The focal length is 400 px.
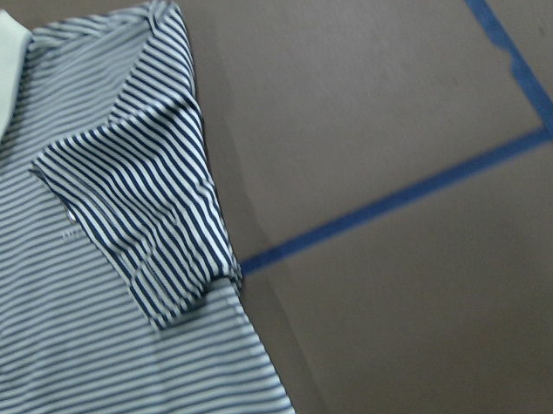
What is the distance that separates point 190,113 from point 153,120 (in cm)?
2.5

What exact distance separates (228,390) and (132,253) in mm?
110

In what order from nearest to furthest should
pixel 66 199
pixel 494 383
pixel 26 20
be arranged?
pixel 494 383 < pixel 66 199 < pixel 26 20

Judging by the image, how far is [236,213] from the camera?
267 millimetres

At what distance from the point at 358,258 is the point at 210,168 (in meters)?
0.12

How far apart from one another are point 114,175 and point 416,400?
239mm

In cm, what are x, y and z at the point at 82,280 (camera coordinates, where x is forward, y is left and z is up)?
(29.0, 13.9, -5.3)

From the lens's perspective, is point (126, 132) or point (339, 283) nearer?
point (339, 283)

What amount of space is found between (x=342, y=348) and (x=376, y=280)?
4.4 centimetres

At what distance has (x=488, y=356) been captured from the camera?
214 mm

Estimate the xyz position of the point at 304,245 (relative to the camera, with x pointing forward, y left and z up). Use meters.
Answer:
(0.250, -0.018, -0.024)

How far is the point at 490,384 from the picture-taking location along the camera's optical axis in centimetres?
21.2

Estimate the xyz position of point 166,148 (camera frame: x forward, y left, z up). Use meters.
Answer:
(0.275, 0.075, 0.040)

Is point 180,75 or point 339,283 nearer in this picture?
point 339,283

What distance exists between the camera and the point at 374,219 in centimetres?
24.1

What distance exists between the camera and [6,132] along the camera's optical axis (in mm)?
327

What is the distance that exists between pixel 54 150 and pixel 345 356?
0.24m

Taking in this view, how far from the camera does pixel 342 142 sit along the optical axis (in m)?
0.25

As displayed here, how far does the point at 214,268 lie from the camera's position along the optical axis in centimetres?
24.8

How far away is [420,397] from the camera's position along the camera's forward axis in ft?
0.72

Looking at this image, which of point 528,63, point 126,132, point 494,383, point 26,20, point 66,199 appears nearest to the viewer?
point 494,383

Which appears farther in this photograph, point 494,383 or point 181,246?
point 181,246

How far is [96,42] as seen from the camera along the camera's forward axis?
31.9 cm
